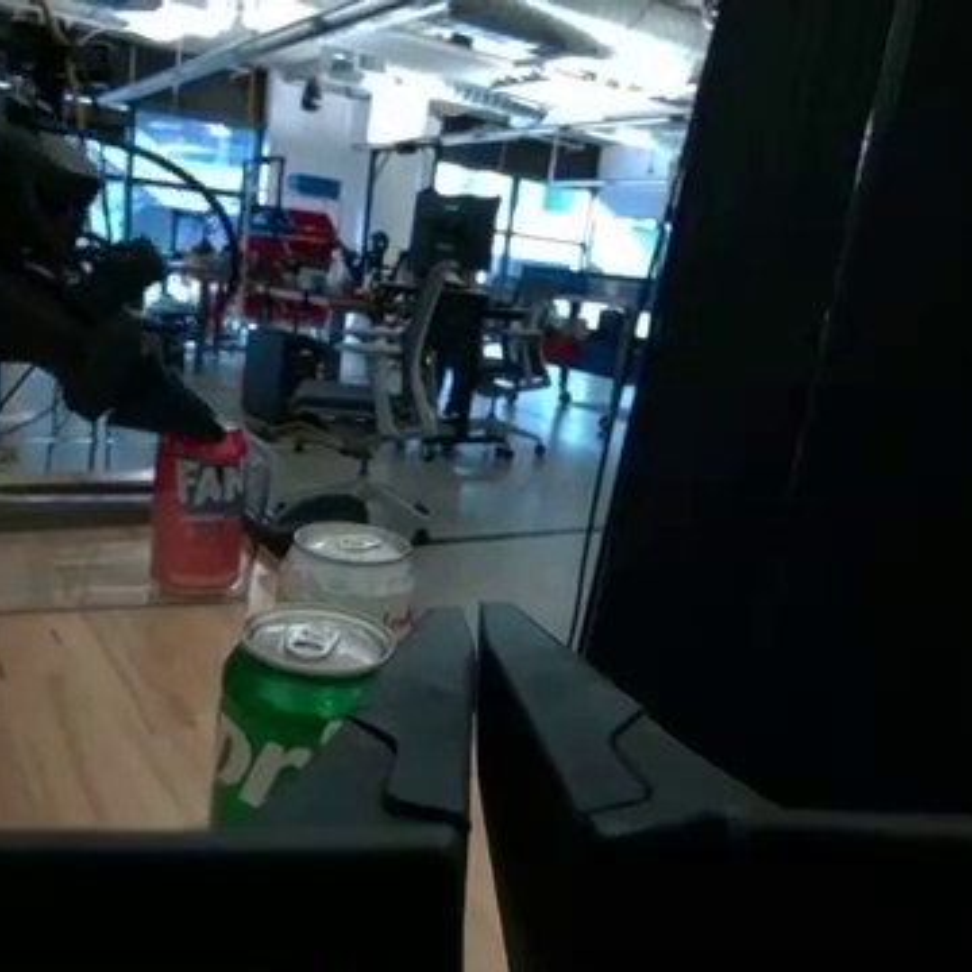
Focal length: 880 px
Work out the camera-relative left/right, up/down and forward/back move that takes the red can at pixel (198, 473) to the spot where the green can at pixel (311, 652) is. 97 millimeters right, 66 millimeters down, 309 millimeters back
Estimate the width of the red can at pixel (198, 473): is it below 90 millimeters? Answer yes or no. yes
